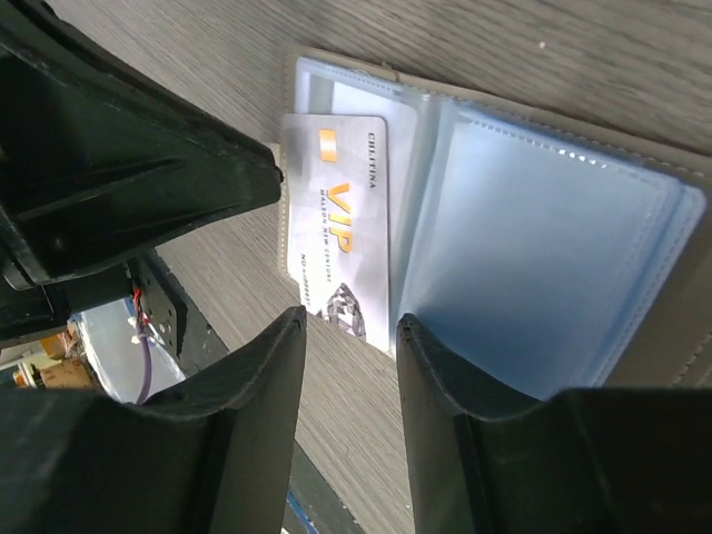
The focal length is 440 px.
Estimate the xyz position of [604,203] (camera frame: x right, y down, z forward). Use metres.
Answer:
(0.055, -0.014, 0.096)

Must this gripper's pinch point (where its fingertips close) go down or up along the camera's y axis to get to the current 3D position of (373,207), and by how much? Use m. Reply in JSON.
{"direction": "up", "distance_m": 0.038}

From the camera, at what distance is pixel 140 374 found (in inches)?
21.87

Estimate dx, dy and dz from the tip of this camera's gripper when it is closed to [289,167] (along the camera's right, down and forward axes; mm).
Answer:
(-24, -58, 25)

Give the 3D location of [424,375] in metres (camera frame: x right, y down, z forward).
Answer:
(0.014, 0.022, 0.089)

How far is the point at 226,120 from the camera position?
22.0 centimetres

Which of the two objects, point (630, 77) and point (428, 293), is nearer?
point (630, 77)

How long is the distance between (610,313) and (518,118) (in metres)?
0.053

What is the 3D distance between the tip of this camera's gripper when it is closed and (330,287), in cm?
3.2

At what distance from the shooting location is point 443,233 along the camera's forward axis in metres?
0.129

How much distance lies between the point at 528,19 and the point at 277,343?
0.326ft

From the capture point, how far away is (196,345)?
359 millimetres

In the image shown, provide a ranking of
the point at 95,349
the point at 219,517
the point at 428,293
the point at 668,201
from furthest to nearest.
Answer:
the point at 95,349 > the point at 428,293 > the point at 668,201 > the point at 219,517

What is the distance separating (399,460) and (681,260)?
14.7 cm

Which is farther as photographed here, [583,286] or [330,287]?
[330,287]

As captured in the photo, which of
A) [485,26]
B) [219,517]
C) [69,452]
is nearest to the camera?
[69,452]

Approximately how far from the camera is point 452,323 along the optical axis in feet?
0.447

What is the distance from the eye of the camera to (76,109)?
11.9cm

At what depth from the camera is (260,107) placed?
0.638 feet

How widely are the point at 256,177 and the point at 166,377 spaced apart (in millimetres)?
372

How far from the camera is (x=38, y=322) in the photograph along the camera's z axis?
0.329 m

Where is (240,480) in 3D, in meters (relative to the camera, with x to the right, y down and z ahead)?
(-0.018, 0.034, 0.068)

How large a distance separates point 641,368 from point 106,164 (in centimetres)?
16.0

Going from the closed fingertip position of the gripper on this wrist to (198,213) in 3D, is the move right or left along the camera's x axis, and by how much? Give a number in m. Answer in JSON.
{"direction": "left", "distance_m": 0.053}

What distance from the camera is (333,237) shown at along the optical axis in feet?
0.548

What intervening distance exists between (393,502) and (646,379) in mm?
149

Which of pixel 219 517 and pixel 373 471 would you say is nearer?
pixel 219 517
